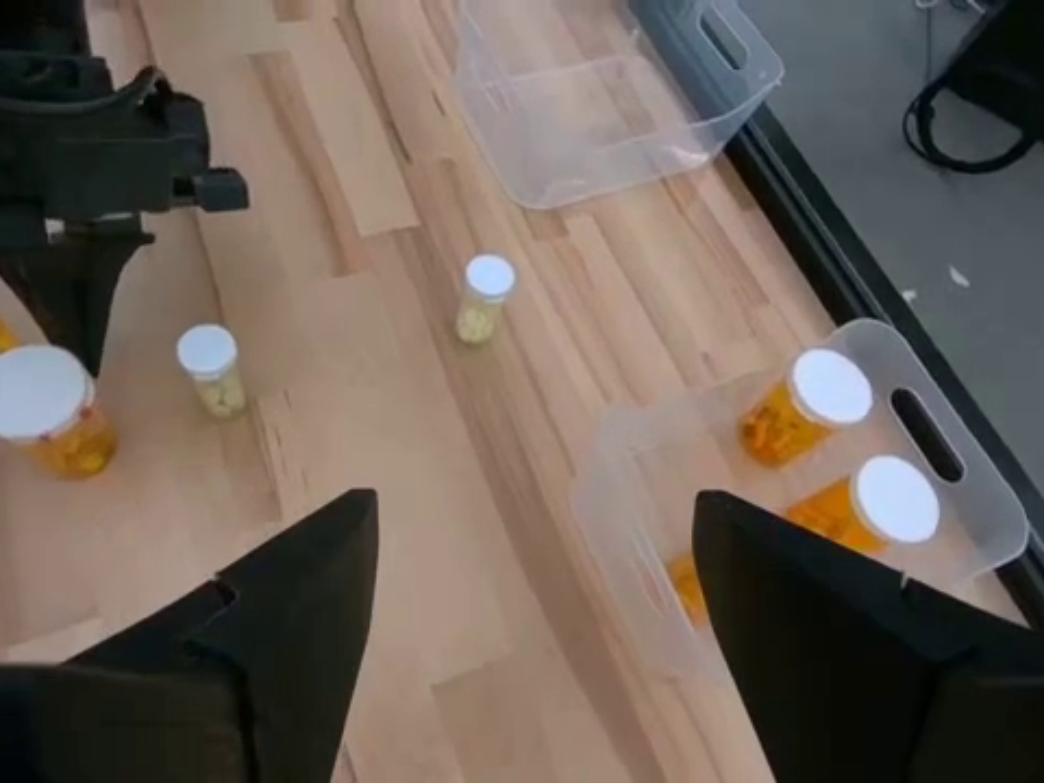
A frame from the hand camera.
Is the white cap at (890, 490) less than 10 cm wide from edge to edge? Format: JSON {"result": true}
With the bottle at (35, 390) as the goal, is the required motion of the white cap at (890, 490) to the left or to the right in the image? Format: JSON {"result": "left"}
